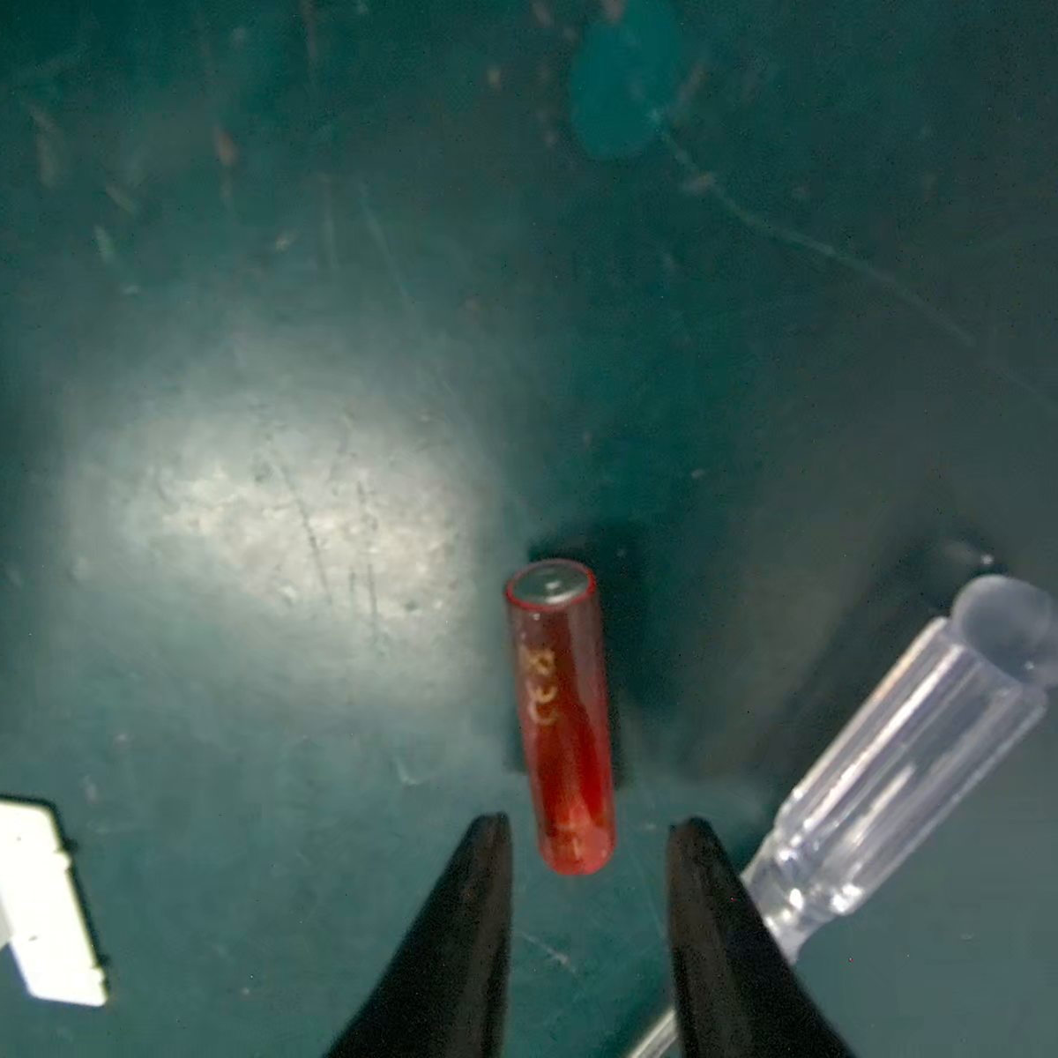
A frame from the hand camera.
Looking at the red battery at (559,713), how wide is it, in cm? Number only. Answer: 1.4
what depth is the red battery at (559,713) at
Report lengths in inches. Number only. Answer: 3.5
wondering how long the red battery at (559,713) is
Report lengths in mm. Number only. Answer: 52
